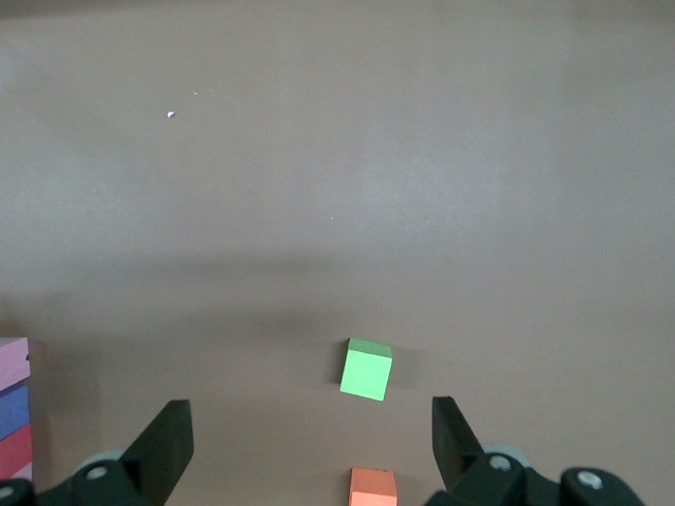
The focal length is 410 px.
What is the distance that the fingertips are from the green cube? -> Close to 15.4 inches.
